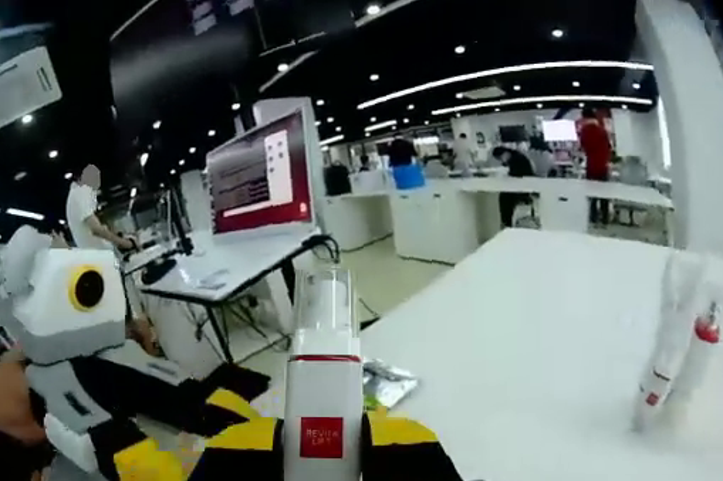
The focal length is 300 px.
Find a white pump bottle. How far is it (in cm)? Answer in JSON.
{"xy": [323, 378], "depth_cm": 10.5}
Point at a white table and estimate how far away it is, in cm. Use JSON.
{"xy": [533, 378], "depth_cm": 31.7}
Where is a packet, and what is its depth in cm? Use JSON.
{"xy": [387, 378], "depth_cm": 40.8}
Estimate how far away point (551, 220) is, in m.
1.722
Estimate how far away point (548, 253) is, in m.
0.688
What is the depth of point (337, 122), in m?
4.594
